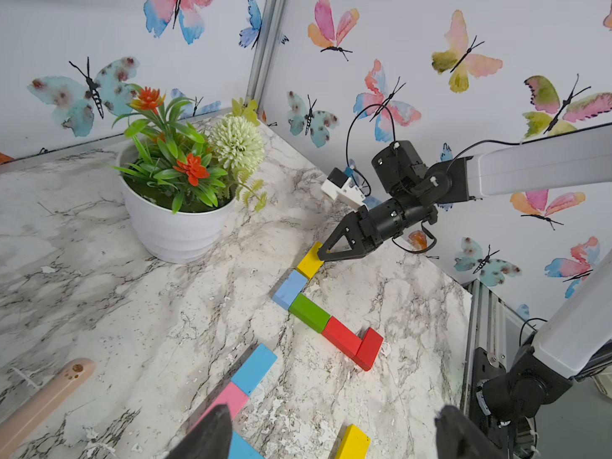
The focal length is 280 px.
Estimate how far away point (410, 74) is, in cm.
58.8
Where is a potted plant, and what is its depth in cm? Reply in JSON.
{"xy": [187, 171], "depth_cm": 28.9}
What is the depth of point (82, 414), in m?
0.27
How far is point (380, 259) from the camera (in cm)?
60.4
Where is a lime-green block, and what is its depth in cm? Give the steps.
Pixel: (304, 308)
Edges: (293, 301), (326, 325)
Size in pixels = sqrt((326 - 293)**2 + (325 - 301)**2) = 41 px
Physical size ~ 6.0 cm
Distance from the camera = focal length * physical size / size in pixels = 280 * 6.0 / 41 = 41.0 cm
